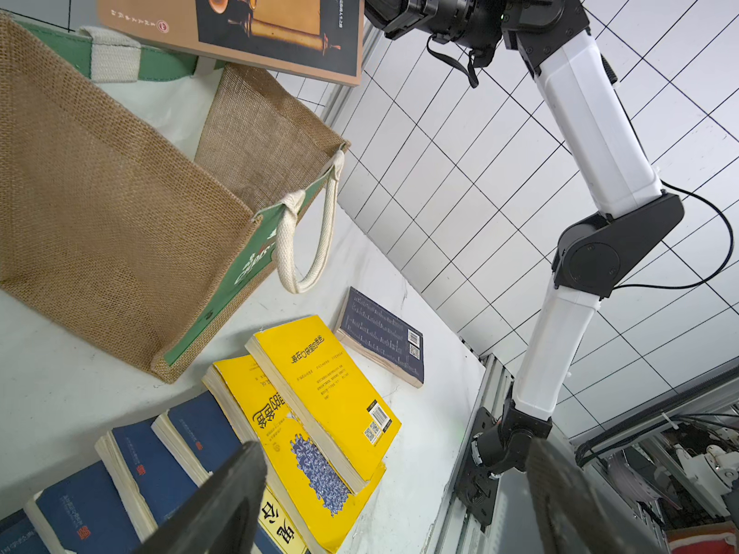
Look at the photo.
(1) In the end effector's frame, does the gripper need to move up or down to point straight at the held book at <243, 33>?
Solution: up
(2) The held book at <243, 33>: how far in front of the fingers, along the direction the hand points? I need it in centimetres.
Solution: 27.6 cm
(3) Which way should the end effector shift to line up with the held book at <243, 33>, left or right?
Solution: left
